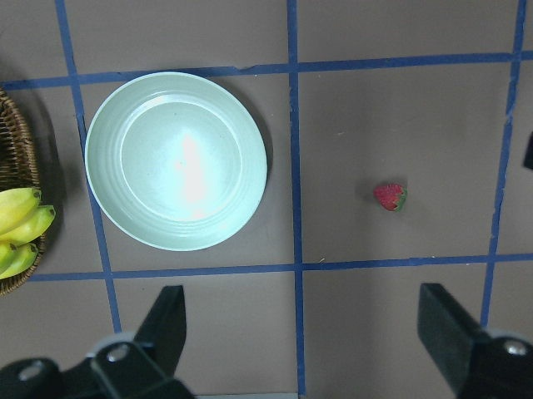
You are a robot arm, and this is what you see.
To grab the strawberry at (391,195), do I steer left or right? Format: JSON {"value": "right"}
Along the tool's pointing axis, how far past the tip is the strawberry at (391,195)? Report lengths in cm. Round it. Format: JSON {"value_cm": 28}
